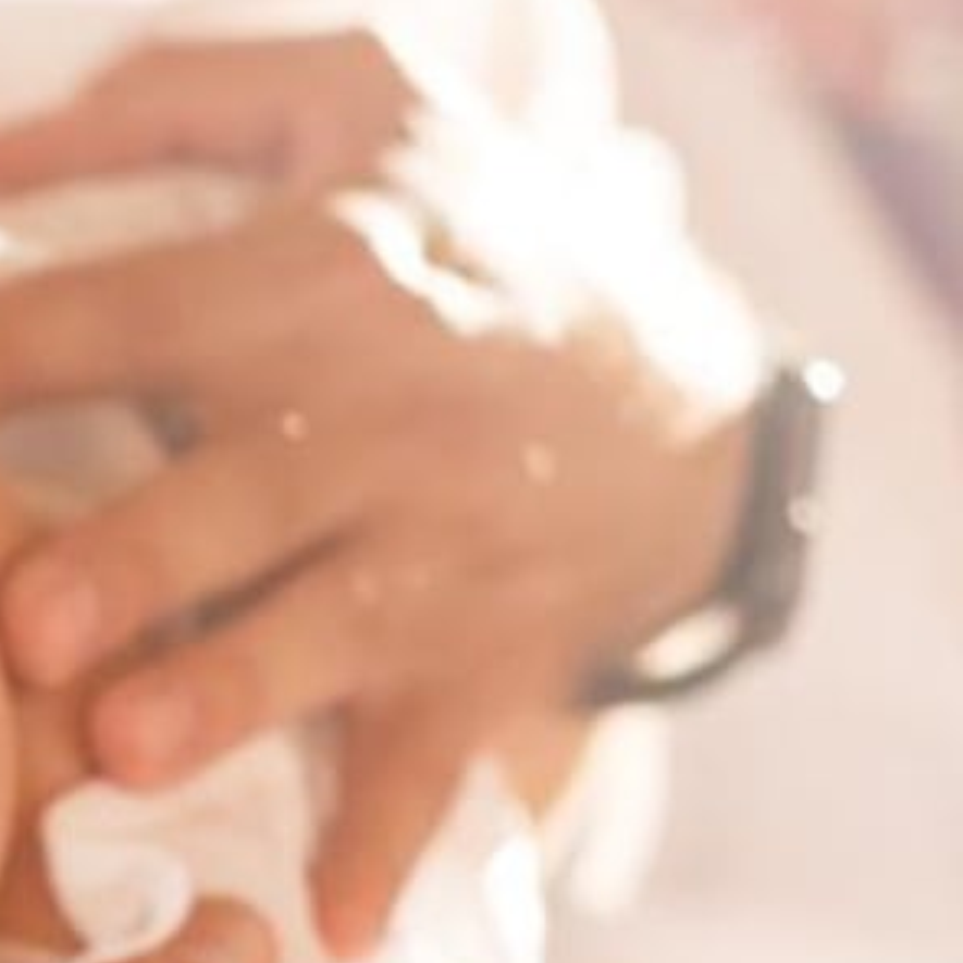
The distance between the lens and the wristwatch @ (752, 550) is 88cm.
